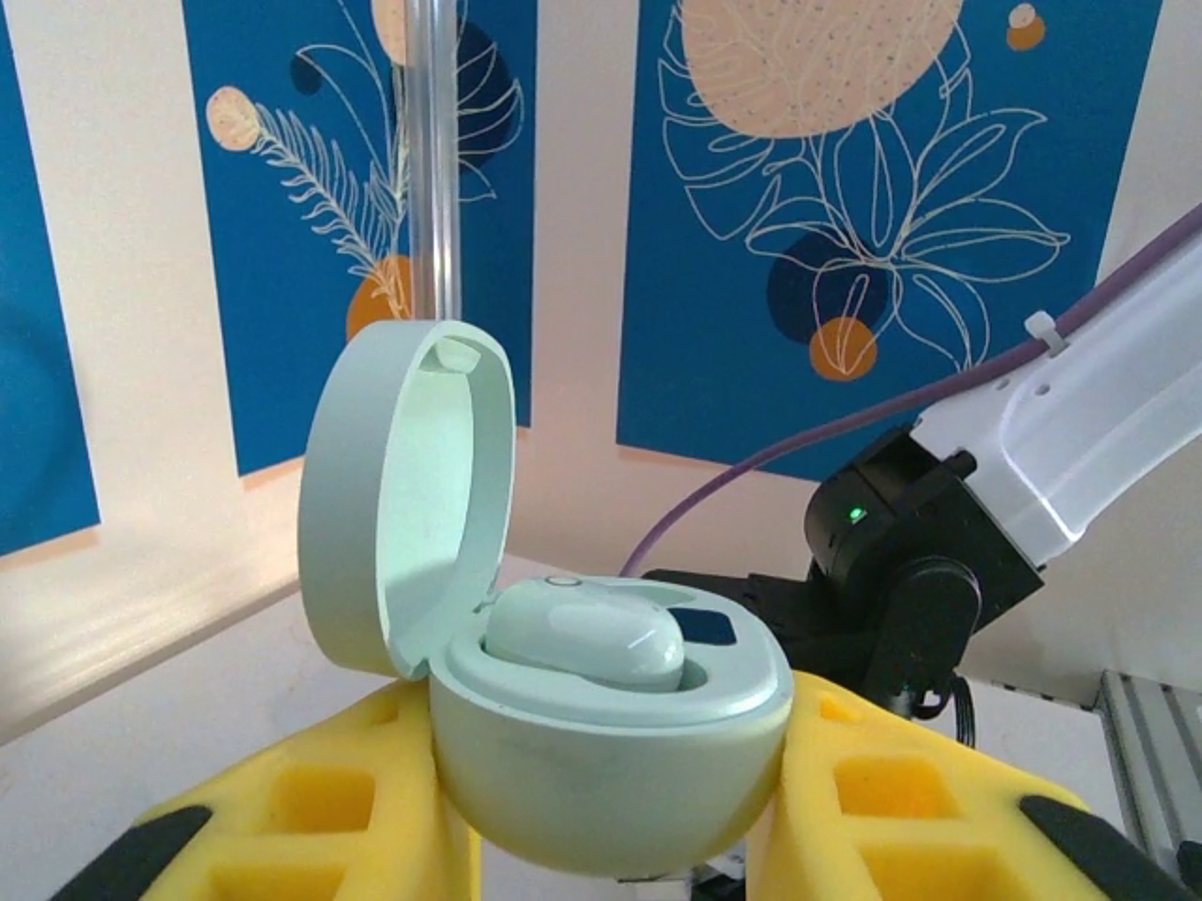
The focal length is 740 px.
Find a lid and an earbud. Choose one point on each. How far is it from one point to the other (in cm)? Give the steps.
Lid: at (406, 483), depth ~ 9.2 cm
Earbud: at (590, 629), depth ~ 7.7 cm
Gap in the image plane ~ 2.7 cm
Depth gap = 9.2 - 7.7 = 1.5 cm
Distance = sqrt(gap in the image plane**2 + depth gap**2) = sqrt(2.7**2 + 1.5**2) = 3.1 cm
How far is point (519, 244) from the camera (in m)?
0.819
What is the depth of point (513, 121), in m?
0.783
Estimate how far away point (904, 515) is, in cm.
26.1
